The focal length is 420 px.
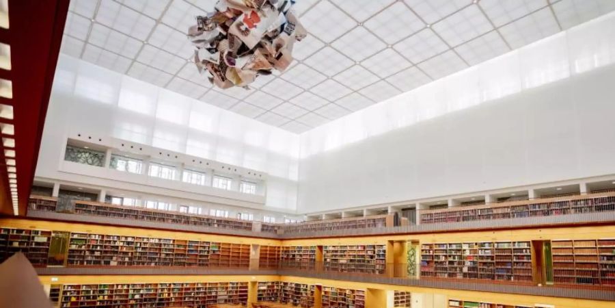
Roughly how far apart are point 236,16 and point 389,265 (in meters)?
12.0

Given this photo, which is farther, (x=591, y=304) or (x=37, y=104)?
(x=591, y=304)

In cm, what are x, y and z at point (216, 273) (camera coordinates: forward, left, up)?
(1931, 415, -547)

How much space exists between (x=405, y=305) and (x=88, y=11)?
58.3 feet

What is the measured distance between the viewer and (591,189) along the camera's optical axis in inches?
619

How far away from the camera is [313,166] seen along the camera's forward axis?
88.9ft

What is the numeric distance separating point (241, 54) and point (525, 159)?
1346cm

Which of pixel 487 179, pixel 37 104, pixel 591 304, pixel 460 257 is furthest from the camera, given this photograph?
pixel 487 179

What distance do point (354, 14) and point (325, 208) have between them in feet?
41.5

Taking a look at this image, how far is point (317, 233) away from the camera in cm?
2048

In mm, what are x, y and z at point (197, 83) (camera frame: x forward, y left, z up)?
(22188, 5779, 3691)

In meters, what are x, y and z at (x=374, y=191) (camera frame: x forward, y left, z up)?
(22.38, -3.58, -2.02)

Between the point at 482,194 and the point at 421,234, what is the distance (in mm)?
3789

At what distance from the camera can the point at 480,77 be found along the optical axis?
62.4 ft

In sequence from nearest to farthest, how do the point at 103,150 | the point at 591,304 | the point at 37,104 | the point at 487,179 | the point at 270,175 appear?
the point at 37,104 → the point at 591,304 → the point at 487,179 → the point at 103,150 → the point at 270,175

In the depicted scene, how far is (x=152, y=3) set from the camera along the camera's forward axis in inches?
622

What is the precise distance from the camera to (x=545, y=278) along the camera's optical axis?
12.3 m

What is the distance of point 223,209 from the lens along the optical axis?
24922 mm

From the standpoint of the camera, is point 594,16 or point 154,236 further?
point 154,236

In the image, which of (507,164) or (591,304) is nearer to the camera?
(591,304)

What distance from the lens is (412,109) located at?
2166 centimetres

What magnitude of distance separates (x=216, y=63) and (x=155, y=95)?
1641 centimetres

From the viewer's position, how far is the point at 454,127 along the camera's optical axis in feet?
63.8
